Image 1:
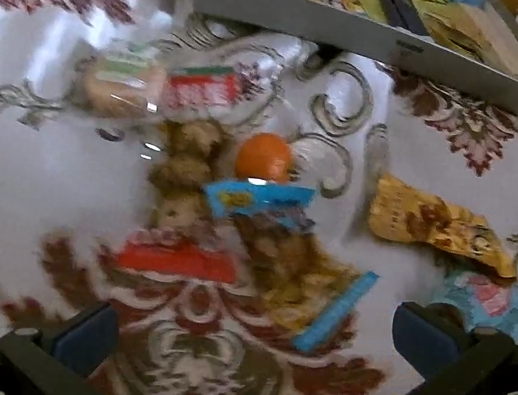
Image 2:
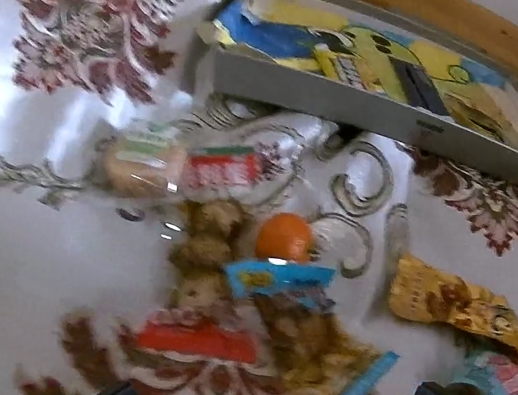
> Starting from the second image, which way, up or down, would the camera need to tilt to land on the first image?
down
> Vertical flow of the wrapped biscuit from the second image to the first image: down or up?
up
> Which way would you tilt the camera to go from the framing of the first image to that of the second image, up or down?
up
